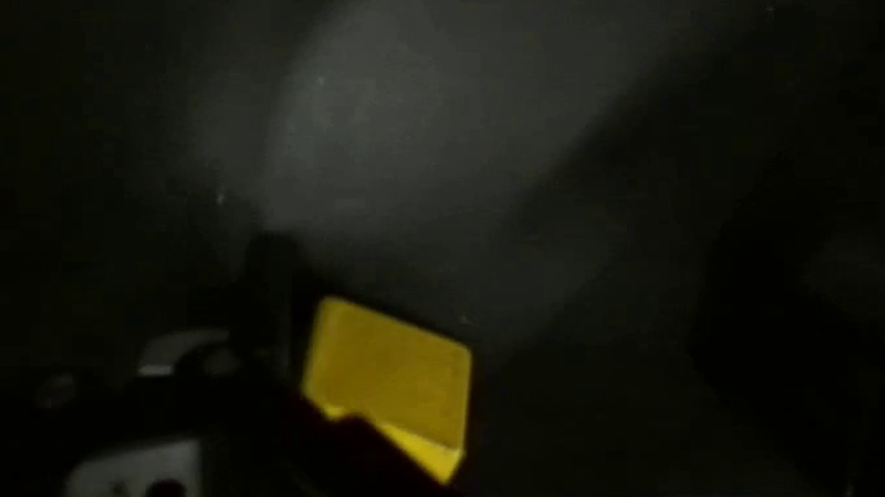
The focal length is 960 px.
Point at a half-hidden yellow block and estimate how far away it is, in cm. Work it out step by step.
Pixel: (389, 370)
Endpoints: (308, 359), (465, 417)
Span in pixels = √((465 - 308)² + (417 - 359)²) = 167 px
Physical span ≈ 2.6 cm
Distance = focal length · physical span / span in pixels = 960 · 2.6 / 167 = 14.9 cm
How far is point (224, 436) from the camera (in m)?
0.108
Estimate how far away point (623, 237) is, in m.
0.158
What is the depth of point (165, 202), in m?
0.149
